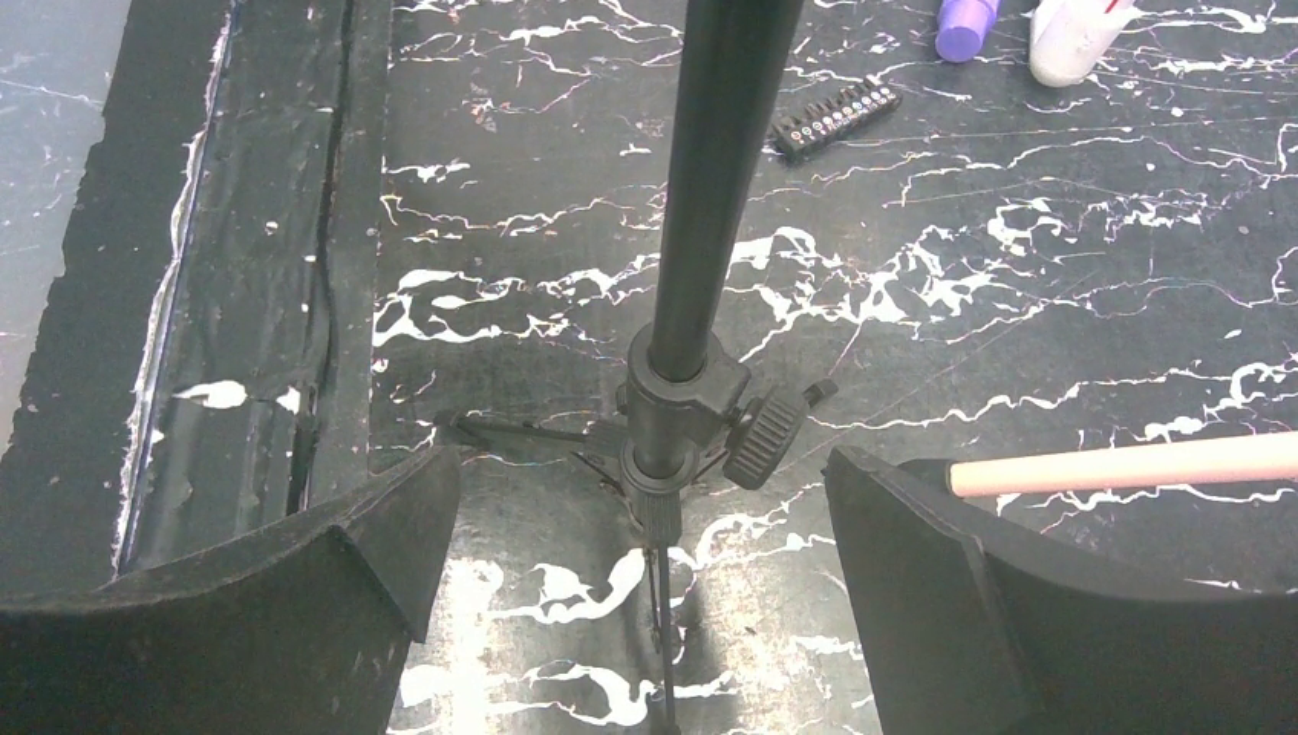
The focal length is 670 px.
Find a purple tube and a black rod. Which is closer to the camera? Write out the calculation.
Purple tube: at (966, 34), depth ≈ 36.8 cm
Black rod: at (714, 83), depth ≈ 9.7 cm
Comparison: 9.7 < 36.8
Closer to the camera: black rod
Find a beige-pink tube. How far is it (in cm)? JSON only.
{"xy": [1242, 458], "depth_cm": 19.2}
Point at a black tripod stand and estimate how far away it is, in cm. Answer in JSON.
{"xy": [651, 452], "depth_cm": 20.9}
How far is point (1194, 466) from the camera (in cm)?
20.0
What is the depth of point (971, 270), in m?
0.330
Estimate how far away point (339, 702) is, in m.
0.092
